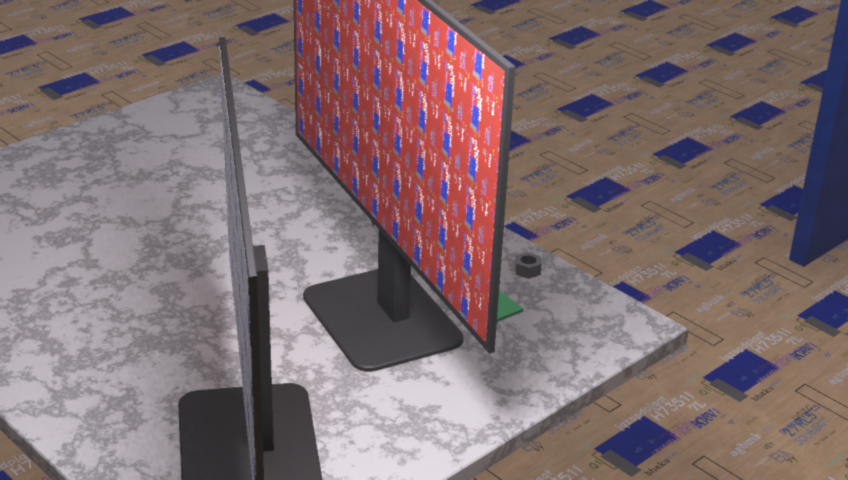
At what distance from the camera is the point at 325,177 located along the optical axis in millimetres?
2384

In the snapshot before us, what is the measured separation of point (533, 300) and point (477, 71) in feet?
1.906

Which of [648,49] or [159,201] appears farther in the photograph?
[648,49]

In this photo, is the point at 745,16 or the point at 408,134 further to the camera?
the point at 745,16

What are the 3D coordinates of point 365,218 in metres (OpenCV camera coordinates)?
(-0.094, -0.034, 2.276)

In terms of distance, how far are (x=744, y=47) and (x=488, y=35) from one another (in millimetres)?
841

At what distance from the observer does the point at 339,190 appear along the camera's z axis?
2349 mm

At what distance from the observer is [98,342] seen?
77.57 inches

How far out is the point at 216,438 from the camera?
70.47 inches

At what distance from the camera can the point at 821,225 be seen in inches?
137.57

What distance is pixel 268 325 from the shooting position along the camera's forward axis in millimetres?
1671

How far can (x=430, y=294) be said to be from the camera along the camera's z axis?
2.098 meters

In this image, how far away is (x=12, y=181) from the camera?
92.08 inches

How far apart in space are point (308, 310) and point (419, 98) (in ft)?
1.446

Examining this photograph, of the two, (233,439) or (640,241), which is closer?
(233,439)

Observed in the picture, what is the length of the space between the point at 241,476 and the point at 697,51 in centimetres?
322.2

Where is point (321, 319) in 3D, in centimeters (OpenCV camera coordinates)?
(-14.6, 11.3, 201.9)

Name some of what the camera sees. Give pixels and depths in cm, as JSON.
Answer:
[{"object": "monitor", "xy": [407, 169], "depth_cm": 183.0}]
